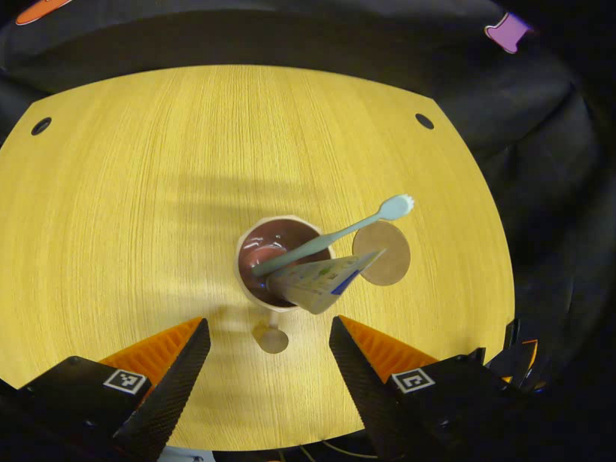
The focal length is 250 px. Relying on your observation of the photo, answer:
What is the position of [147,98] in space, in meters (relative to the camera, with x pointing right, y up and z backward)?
(-0.248, 0.245, -0.267)

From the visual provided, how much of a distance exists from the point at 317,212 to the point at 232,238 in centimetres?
10.2

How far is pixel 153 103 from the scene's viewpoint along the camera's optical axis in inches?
10.49

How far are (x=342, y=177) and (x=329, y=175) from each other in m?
0.02

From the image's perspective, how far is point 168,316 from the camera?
195 millimetres

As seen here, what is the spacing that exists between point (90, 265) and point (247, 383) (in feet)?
0.73

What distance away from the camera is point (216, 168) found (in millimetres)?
260

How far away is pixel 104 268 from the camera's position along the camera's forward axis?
0.18 m

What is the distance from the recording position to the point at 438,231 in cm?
32.2

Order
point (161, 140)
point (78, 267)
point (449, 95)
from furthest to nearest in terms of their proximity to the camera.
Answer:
1. point (449, 95)
2. point (161, 140)
3. point (78, 267)

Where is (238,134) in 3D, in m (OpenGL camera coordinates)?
(-0.088, 0.146, -0.286)

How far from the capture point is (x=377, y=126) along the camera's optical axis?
36.2 cm

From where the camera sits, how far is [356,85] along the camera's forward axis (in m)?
0.41

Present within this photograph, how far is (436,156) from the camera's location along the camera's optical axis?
0.38 m

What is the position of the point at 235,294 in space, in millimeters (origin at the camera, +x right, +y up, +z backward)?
(-71, -72, -223)

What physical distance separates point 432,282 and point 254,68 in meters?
0.51

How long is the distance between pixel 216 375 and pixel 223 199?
216 mm

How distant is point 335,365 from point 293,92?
0.45 metres

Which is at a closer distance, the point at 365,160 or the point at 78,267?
the point at 78,267

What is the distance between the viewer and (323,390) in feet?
0.70

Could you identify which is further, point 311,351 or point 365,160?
point 365,160

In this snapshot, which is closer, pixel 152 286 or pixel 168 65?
pixel 152 286

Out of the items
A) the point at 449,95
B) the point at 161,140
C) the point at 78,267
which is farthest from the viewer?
the point at 449,95
